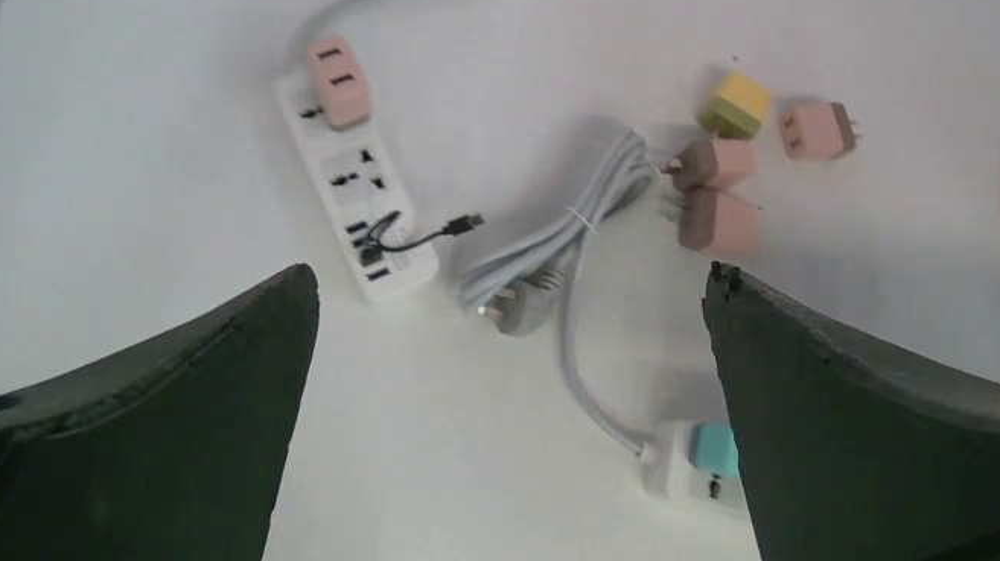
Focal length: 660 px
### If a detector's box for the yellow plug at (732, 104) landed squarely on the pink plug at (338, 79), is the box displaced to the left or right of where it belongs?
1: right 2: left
2: left

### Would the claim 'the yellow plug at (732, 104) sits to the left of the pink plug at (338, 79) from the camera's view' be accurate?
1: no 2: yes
1: no

